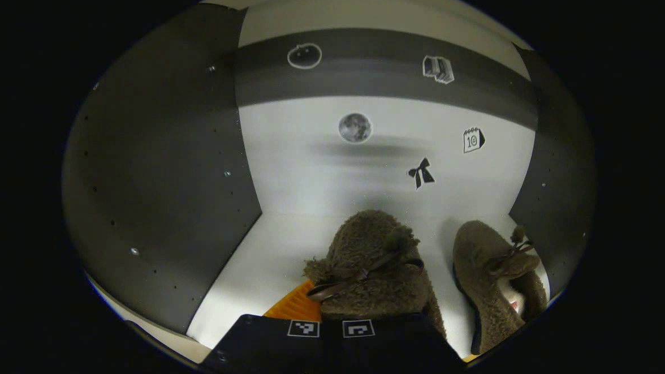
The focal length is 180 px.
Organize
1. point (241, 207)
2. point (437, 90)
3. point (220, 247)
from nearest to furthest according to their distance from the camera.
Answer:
point (437, 90), point (220, 247), point (241, 207)

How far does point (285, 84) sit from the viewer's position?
16.3cm

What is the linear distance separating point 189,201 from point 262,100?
150mm

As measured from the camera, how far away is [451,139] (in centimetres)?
17.2

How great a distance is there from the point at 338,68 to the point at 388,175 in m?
0.150

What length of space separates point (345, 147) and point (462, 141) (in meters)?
0.144

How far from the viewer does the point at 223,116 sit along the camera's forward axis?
18.4 centimetres

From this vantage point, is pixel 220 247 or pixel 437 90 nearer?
pixel 437 90

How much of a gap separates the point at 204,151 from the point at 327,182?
15.8 cm

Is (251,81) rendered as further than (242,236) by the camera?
No

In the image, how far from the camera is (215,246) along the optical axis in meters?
0.185

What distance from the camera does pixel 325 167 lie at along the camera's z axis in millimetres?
215

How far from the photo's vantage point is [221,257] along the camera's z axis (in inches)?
7.53

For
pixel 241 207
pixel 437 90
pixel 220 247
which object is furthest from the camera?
pixel 241 207

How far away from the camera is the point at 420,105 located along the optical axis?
0.159 metres

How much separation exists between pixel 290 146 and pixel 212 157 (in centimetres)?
9.9

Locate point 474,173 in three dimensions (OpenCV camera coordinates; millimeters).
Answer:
(190, -22, 189)

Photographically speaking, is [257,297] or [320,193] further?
[320,193]

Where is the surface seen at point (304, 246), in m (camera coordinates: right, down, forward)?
(-0.039, 0.095, 0.239)

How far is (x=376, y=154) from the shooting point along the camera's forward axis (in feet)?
0.649

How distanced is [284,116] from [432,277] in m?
0.282

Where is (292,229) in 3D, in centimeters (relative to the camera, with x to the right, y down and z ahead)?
(-6.1, 7.3, 26.4)

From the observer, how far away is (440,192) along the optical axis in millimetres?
213
